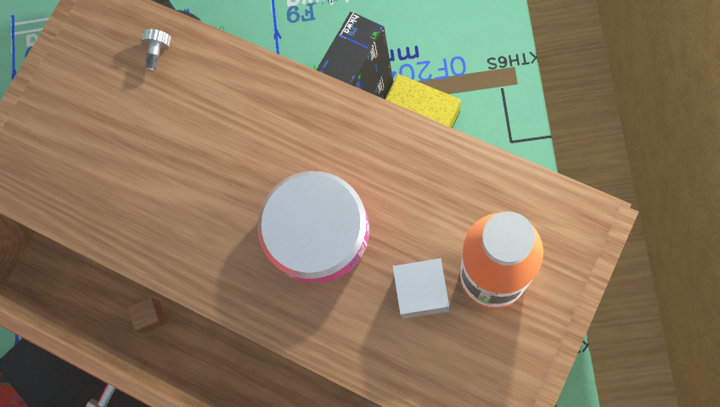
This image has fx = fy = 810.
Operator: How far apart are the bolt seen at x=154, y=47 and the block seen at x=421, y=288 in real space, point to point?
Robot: 309 millimeters
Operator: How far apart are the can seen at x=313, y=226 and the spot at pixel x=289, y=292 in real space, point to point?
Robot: 63 millimeters
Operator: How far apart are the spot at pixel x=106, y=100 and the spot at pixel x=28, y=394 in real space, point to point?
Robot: 461 millimeters
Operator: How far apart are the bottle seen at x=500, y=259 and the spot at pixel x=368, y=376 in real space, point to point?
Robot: 198 millimeters
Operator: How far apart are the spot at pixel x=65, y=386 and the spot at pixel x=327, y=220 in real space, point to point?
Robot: 528 millimeters
